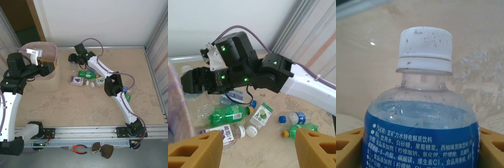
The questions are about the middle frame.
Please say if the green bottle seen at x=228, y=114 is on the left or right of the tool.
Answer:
left
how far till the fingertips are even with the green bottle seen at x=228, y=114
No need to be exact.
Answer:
12 in
